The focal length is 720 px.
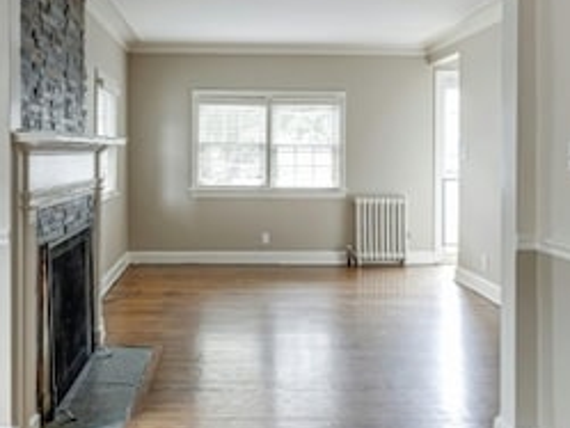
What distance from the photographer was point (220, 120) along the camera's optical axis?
26.9 ft

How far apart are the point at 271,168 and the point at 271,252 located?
38.4 inches

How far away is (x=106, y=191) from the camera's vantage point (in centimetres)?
650

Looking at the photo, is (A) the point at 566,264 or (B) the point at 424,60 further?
(B) the point at 424,60

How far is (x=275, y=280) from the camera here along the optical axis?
24.0 ft

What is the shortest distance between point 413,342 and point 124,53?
464 cm

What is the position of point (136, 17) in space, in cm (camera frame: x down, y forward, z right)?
(-179, 633, -136)

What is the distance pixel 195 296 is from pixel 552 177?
410 centimetres

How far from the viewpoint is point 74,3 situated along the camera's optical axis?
450 centimetres

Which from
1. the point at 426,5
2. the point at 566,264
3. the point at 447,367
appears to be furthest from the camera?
the point at 426,5

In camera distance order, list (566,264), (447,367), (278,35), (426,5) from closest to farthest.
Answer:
1. (566,264)
2. (447,367)
3. (426,5)
4. (278,35)

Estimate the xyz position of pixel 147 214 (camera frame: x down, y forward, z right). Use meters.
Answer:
(-0.01, 8.19, -1.60)

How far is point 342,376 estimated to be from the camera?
166 inches

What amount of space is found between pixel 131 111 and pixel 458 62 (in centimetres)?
362

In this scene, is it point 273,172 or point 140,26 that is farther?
point 273,172

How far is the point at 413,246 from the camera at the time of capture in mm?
8501

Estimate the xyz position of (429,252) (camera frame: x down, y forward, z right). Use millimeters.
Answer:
(428, 8528, 1642)

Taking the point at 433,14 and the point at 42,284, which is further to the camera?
the point at 433,14

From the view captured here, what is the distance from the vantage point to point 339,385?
4.06 m

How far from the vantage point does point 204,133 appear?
8.20m

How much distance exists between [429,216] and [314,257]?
1.42 metres

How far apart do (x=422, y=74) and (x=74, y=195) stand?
5.44 m

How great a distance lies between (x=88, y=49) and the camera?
5.62 m
